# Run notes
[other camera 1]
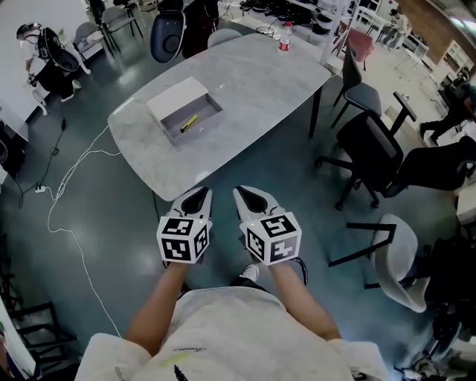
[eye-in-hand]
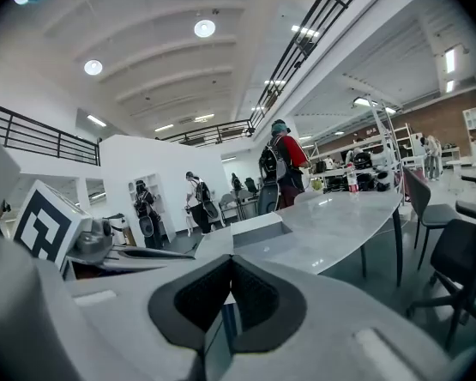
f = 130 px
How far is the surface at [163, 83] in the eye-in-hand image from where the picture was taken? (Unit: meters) 3.74 m
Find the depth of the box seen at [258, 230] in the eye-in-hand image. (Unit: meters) 0.56 m
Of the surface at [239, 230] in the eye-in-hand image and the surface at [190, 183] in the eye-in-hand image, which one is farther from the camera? The surface at [190, 183] in the eye-in-hand image
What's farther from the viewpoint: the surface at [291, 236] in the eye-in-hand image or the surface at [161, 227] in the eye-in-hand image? The surface at [161, 227] in the eye-in-hand image
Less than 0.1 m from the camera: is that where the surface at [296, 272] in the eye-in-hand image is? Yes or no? Yes
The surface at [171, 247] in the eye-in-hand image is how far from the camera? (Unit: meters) 2.55 m
